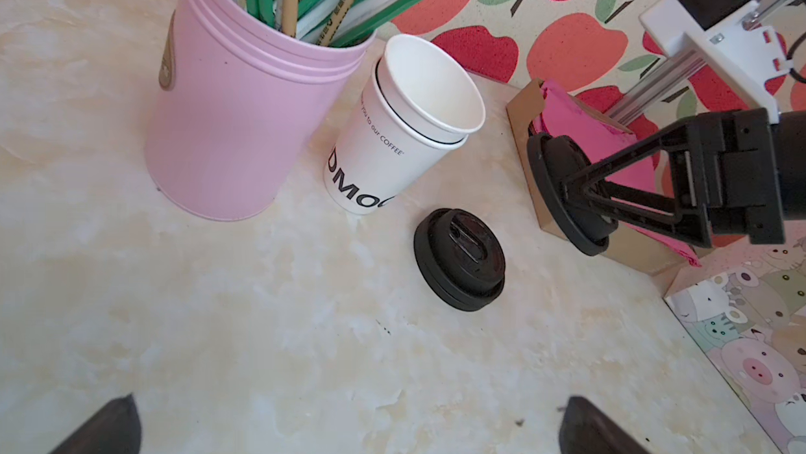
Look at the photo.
Operator: If you cropped rows off the top of the photo one at a time, which of the cup or the black lid would disappear first?
Robot: the cup
Operator: If I slice the image with a vertical cut through the gripper, which piece, right or left, would not contain the cup?
Robot: left
